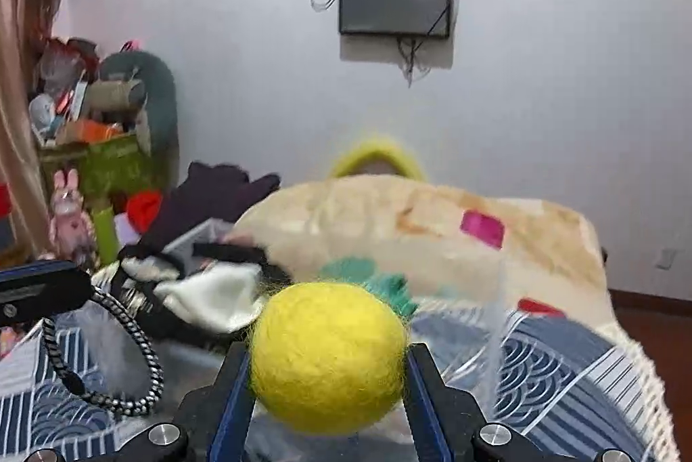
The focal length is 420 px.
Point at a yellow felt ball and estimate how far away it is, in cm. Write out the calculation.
Pixel: (327, 344)
Endpoints: (250, 351), (403, 365)
Apparent size = sqrt((403 - 250)^2 + (365 - 351)^2) = 154 px
Physical size: about 4.1 cm
Depth = focal length * physical size / apparent size = 420 * 4.1 / 154 = 11.2 cm
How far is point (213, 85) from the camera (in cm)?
163.9
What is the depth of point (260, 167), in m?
1.745
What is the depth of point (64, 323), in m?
0.363
